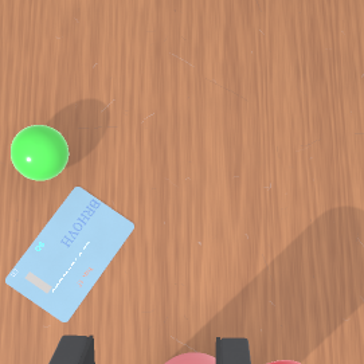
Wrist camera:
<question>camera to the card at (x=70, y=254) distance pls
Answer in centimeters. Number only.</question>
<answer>38.4</answer>
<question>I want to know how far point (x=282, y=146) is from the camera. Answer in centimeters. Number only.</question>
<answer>41.3</answer>
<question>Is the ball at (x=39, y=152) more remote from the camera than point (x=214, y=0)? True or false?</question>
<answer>false</answer>
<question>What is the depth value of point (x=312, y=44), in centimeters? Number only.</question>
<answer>43.4</answer>
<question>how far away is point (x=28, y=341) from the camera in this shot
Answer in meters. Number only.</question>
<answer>0.370</answer>
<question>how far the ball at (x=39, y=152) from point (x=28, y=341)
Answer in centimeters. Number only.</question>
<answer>13.3</answer>
